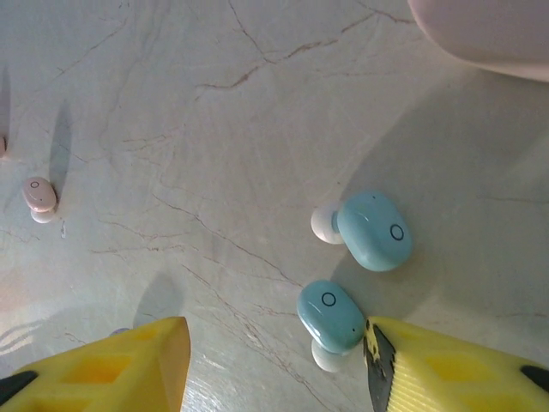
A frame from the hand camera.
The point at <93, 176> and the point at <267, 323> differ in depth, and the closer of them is the point at <267, 323>.
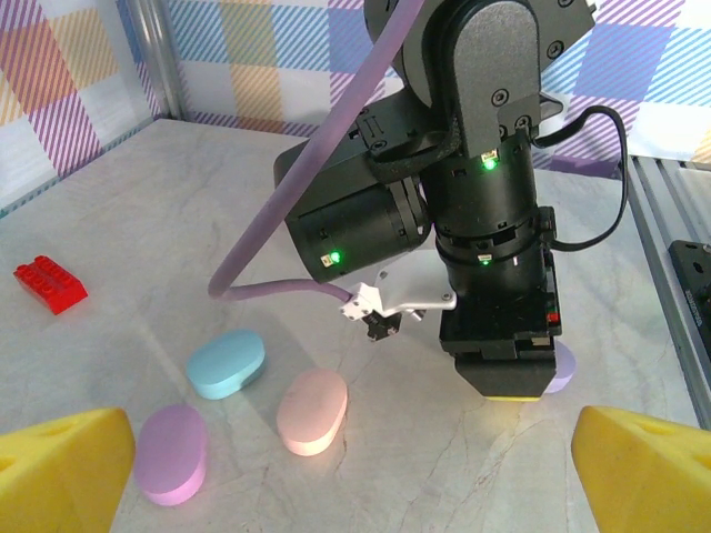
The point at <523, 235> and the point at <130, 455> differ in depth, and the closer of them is the point at <130, 455>.
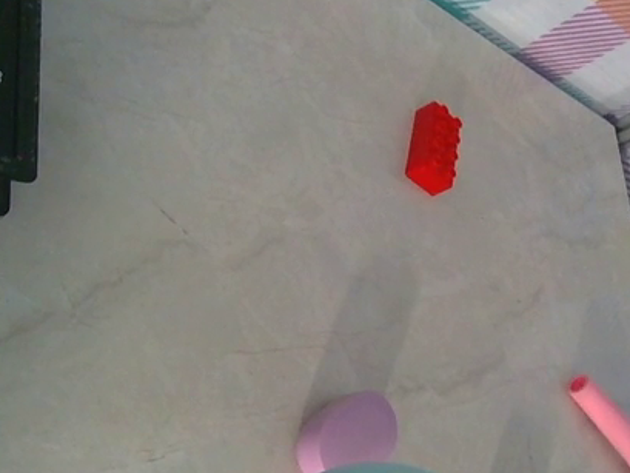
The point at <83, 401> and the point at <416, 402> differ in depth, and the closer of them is the point at <83, 401>.
